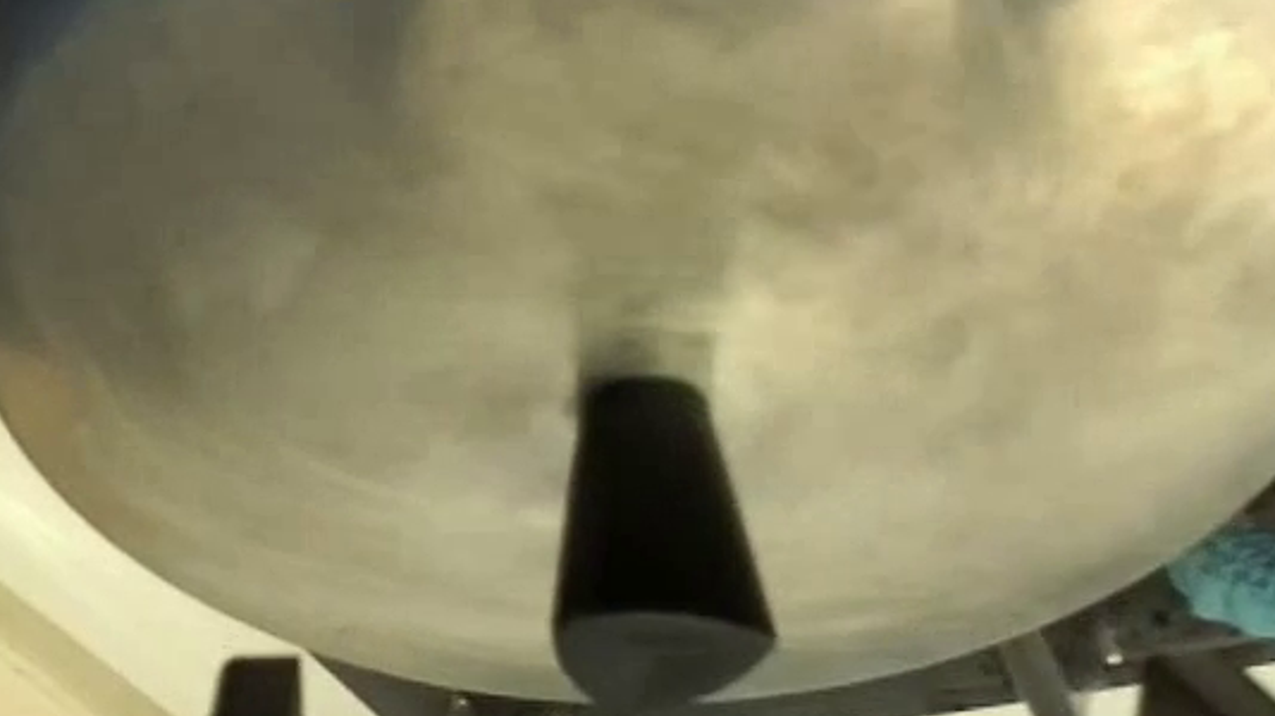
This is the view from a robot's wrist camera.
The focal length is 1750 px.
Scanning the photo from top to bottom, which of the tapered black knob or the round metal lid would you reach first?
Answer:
the round metal lid
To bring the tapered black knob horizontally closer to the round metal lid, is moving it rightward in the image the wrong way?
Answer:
no
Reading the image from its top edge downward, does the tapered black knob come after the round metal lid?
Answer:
yes
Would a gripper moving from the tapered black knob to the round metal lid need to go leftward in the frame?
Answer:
no
